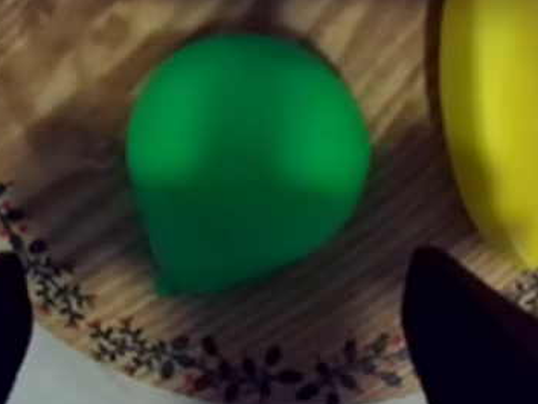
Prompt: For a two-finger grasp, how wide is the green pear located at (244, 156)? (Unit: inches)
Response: Looks like 2.4 in.

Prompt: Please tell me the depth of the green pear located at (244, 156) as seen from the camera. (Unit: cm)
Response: Roughly 13.8 cm from the viewpoint.

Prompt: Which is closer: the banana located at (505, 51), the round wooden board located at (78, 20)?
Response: The banana is closer.

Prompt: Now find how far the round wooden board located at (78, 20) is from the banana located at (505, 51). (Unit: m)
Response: roughly 0.134 m

